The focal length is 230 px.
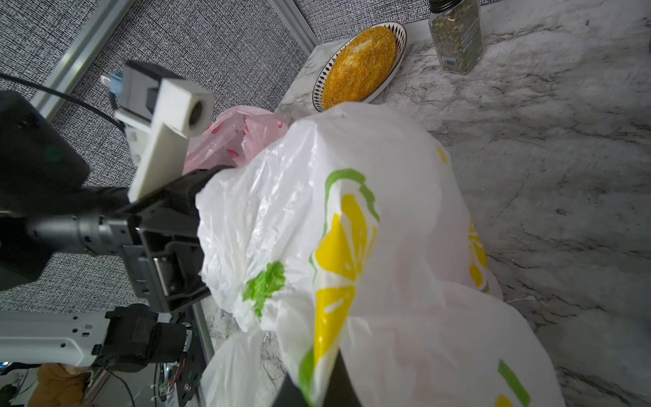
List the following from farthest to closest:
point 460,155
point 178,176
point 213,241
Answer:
1. point 460,155
2. point 178,176
3. point 213,241

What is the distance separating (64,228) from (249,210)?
17.1 centimetres

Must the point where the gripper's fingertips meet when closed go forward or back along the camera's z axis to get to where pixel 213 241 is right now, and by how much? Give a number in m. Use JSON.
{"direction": "forward", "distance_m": 0.029}

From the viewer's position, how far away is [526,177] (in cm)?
23.8

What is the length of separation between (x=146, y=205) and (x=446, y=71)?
0.424m

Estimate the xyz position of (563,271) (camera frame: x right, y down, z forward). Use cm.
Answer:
(20.9, 5.9, 19.2)

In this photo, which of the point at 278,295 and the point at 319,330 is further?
the point at 278,295

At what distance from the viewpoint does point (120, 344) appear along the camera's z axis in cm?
37.3

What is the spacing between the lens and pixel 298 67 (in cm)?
77.9

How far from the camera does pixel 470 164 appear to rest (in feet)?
0.917

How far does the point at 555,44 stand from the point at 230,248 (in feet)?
1.382

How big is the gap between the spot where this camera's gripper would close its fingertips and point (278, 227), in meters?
0.043

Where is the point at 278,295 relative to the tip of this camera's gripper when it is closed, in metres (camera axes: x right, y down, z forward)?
(-0.017, -0.012, 0.001)

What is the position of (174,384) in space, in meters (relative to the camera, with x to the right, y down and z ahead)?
(-0.273, 0.336, 0.436)

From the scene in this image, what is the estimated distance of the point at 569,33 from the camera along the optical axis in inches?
10.72

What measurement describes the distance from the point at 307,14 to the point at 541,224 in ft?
2.411

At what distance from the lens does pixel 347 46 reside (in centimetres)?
42.9

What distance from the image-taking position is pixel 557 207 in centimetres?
21.3

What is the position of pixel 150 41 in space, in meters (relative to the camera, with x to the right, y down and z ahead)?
(-0.410, -0.356, 0.558)

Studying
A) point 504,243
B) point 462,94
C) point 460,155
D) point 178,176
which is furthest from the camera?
point 462,94

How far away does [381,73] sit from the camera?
0.407 meters

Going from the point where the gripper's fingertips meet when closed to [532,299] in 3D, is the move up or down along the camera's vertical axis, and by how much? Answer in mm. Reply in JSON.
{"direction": "down", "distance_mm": 32}

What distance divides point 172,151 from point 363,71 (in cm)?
34.7

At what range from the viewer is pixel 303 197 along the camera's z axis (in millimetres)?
100

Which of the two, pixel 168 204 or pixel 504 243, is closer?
pixel 168 204

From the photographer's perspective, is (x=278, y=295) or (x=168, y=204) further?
(x=168, y=204)

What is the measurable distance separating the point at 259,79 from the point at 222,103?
5.46 inches
